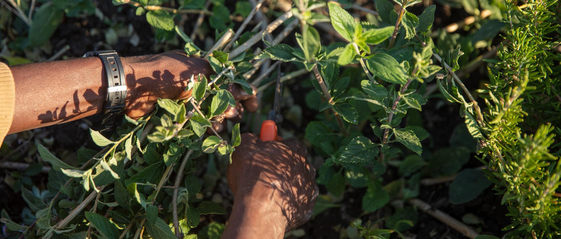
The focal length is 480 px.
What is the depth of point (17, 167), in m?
0.591
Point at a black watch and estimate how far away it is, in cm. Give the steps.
Pixel: (112, 86)
Edge pixels: (109, 50), (111, 130)
Size in pixels = sqrt((111 - 109)**2 + (130 - 50)**2) = 80 px
Actual size ~ 7.6 cm
Distance from the camera = focal length * actual size / size in pixels = 480 * 7.6 / 80 = 45.6 cm
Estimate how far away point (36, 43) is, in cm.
62.8
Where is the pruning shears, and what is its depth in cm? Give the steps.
Pixel: (273, 115)
Edge pixels: (268, 140), (280, 64)
Size in pixels = sqrt((280 - 268)**2 + (140 - 64)**2) = 77 px
Actual size ~ 8.1 cm
Distance from the camera = focal length * actual size / size in pixels = 480 * 8.1 / 77 = 50.5 cm
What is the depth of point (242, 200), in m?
0.427
